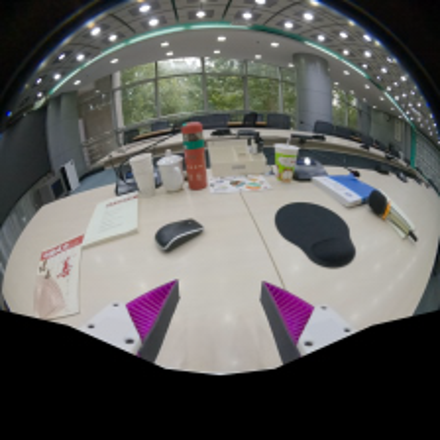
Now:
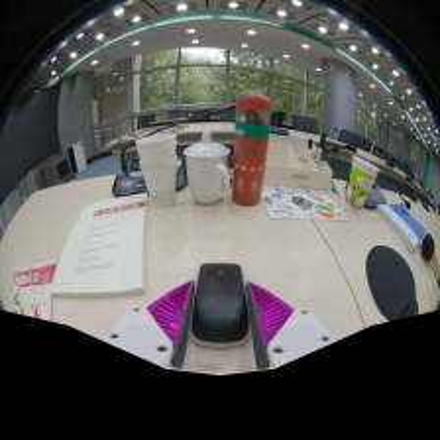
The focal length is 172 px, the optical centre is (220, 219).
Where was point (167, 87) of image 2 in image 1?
[148, 98]
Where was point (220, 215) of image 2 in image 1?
[181, 196]
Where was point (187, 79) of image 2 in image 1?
[166, 88]
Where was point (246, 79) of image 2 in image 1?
[223, 83]
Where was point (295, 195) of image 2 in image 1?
[234, 179]
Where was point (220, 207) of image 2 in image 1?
[182, 192]
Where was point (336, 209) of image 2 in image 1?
[265, 184]
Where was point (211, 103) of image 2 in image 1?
[191, 111]
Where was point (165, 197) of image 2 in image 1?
[149, 190]
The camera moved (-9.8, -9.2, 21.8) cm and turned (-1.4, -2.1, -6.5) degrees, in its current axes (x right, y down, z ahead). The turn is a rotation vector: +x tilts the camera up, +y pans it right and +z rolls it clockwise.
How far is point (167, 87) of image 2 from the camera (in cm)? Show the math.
Match in image 1: (148, 98)
Lens distortion: too large to triangulate
Depth by eye: about 363.5 cm
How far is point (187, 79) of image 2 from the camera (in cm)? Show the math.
Match in image 1: (166, 88)
Lens distortion: too large to triangulate
Depth by eye: about 358.9 cm
